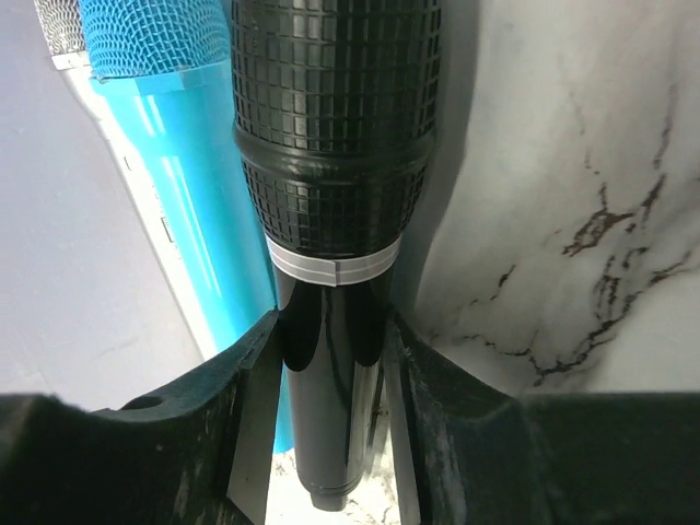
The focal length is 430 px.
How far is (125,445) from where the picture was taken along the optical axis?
0.045 metres

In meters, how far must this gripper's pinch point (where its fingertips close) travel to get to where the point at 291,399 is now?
0.034

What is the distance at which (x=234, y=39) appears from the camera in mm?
89

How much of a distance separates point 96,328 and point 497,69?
28.4cm

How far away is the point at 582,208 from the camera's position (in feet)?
0.287

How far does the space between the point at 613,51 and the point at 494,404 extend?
64 mm

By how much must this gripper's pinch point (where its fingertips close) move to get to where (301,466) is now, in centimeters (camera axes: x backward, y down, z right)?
(-2.5, 6.2, -1.5)

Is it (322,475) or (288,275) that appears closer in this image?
(288,275)

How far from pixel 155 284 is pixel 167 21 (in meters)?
0.205

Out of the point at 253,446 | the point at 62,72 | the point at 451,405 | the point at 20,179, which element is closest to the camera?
the point at 451,405

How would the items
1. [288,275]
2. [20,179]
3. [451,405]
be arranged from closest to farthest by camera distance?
[451,405], [288,275], [20,179]

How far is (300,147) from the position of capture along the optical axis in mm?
90

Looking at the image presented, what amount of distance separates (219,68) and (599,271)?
4.77 inches

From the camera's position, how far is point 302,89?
83mm

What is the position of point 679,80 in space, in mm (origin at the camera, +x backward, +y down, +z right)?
(-68, -30, 52)

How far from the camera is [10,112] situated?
18.6cm

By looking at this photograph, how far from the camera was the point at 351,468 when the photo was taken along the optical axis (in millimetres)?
172

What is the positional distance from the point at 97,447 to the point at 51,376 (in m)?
0.289

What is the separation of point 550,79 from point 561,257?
37mm

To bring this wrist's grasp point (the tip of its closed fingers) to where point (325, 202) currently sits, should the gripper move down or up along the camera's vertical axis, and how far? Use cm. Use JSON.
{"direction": "up", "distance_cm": 3.4}

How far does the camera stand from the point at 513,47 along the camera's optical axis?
8.5 cm

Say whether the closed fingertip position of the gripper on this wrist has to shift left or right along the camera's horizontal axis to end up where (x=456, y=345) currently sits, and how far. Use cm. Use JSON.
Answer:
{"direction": "right", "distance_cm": 3.8}

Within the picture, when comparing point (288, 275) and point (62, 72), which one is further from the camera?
point (62, 72)

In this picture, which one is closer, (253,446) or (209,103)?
(253,446)

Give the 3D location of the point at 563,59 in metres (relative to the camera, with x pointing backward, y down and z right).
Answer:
(-0.079, -0.038, 0.039)

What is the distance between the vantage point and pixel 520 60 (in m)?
0.085

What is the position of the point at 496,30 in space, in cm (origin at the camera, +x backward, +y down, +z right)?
(-8.6, -4.7, 2.9)
